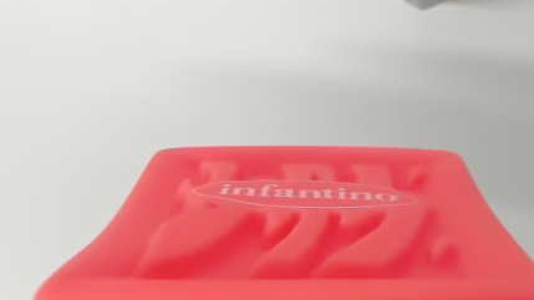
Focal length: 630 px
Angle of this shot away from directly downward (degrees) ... 17
